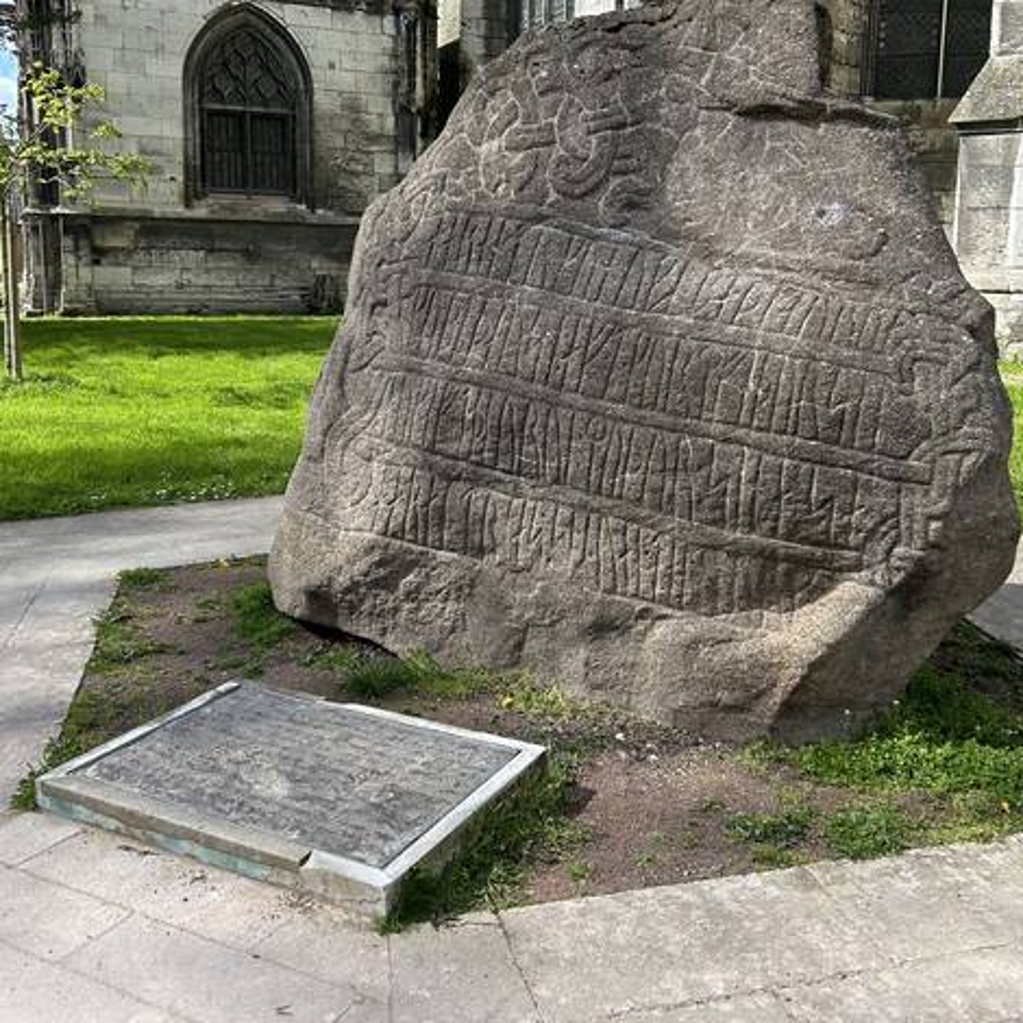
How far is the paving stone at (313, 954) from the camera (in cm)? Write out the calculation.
Edge pixels: (259, 942), (387, 999)
True span ~ 27.7 cm
Span in pixels = sqrt((387 - 259)**2 + (999 - 942)**2) = 140 px
Focal length ~ 1150 px
Distance from the camera = focal length * true span / span in pixels = 1150 * 27.7 / 140 = 227.5 cm
